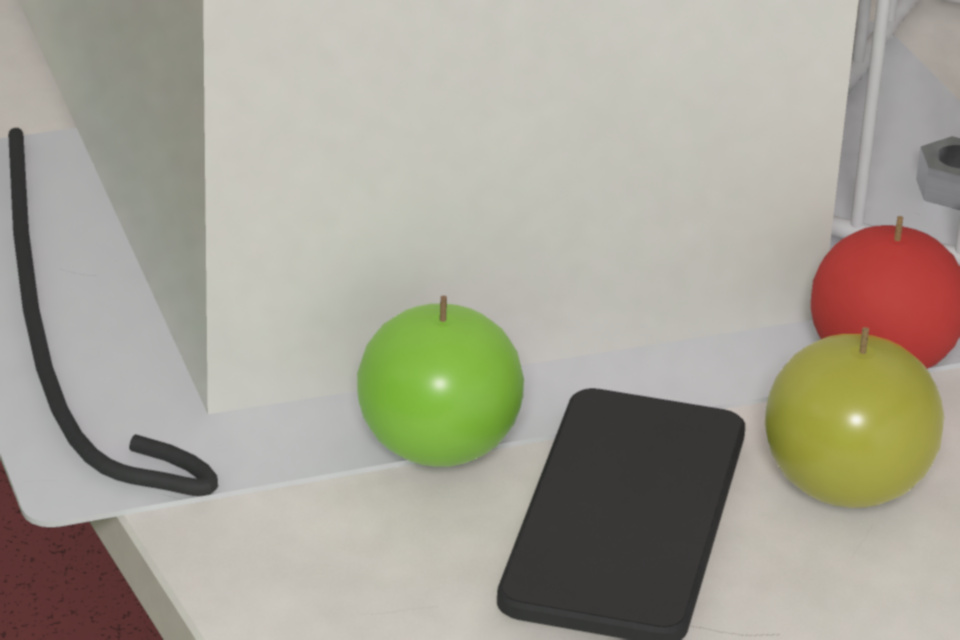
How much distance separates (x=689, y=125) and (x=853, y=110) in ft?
0.80

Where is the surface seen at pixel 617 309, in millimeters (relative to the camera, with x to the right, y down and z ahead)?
(55, -4, 1249)

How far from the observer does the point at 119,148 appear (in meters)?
1.30

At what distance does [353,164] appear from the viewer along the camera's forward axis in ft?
3.84

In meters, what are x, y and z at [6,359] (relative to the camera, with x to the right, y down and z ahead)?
(-0.188, 0.016, 1.237)

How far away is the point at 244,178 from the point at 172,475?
0.11 metres

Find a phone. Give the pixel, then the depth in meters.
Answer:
(623, 517), 1.150 meters

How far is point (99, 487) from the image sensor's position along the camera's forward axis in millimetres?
1168

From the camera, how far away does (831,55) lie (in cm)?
121.6

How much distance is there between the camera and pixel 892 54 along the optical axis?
1484mm

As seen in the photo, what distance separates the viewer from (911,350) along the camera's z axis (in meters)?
1.22

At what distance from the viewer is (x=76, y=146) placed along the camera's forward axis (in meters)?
1.38

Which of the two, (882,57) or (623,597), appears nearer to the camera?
(623,597)

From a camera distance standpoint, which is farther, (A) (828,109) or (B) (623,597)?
(A) (828,109)

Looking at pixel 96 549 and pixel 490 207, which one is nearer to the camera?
pixel 490 207

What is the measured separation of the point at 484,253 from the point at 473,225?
0.01 metres

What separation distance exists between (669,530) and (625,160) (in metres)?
0.15

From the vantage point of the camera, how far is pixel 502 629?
1109mm
